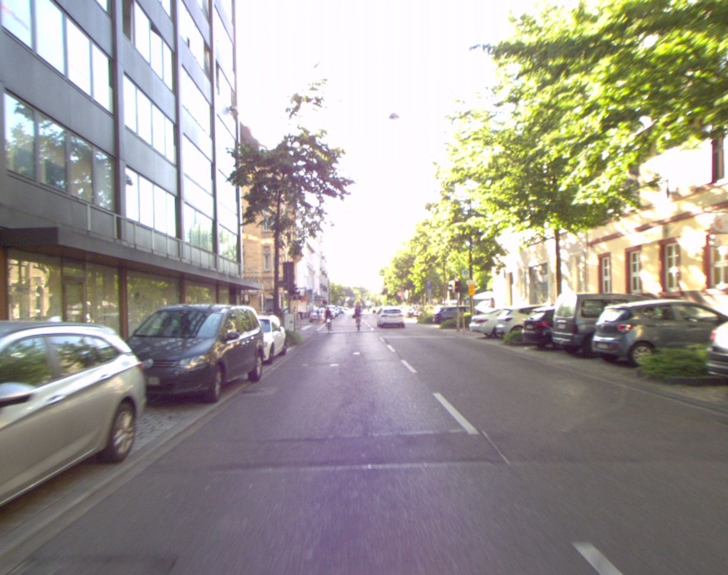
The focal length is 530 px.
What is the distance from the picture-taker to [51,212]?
42.9 ft

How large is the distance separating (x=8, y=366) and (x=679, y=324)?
507 inches

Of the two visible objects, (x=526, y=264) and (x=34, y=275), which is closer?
(x=34, y=275)

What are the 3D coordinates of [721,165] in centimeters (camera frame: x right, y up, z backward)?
(1238, 418, -1910)

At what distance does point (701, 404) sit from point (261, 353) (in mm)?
8640

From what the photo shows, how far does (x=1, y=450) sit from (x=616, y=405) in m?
8.68

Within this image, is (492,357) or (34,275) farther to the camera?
(492,357)

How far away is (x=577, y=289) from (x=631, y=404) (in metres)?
22.8

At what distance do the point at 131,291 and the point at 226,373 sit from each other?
32.1 feet

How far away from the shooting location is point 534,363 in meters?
15.4

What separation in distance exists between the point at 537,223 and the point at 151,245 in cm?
1208

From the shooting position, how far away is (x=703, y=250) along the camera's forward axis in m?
19.4

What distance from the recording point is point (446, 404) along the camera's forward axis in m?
9.07

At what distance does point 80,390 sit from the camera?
4856 mm

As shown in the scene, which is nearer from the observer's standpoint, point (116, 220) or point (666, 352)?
point (666, 352)

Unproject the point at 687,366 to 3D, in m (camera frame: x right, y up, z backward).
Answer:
(6.19, -1.54, -10.32)

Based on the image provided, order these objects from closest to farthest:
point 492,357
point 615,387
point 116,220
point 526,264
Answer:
1. point 615,387
2. point 116,220
3. point 492,357
4. point 526,264

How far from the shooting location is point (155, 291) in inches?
773

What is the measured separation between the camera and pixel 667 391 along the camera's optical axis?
32.5 feet

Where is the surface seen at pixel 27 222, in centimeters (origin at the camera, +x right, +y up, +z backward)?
(-761, 144, -1188)

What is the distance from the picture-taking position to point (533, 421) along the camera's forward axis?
7772 millimetres

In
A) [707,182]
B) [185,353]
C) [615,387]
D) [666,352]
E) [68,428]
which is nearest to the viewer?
[68,428]

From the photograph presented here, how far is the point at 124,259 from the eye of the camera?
1393cm
